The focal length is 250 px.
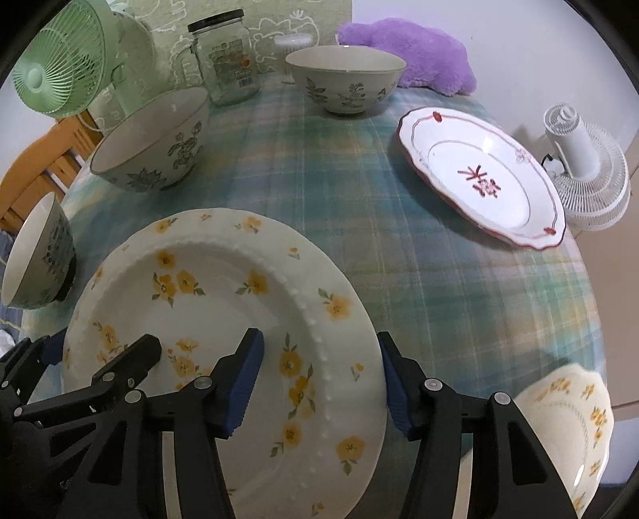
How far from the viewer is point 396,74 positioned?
162 mm

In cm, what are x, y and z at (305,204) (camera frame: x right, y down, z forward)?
(-0.9, -5.1, 17.5)

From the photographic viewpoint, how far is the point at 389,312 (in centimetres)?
13.9

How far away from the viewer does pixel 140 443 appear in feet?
0.146

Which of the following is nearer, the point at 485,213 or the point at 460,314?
the point at 460,314

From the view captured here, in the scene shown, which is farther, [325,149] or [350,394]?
[325,149]

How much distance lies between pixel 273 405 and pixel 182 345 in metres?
0.063

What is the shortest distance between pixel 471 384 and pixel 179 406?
14.9 cm

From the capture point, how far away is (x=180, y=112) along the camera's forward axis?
0.572 ft

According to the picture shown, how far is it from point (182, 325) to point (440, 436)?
0.457ft

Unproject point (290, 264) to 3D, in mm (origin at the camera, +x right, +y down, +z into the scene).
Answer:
(-12, -4, 115)

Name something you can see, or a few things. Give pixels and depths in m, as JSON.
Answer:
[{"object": "red-trimmed plate", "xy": [479, 175], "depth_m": 0.180}]

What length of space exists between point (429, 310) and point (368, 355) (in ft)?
0.212

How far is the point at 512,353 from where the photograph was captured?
0.120 m

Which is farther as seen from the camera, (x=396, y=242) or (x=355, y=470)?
(x=396, y=242)

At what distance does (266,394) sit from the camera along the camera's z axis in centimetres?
11.3

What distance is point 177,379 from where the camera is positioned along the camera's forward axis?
0.114m

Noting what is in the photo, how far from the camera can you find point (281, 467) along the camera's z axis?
0.294ft
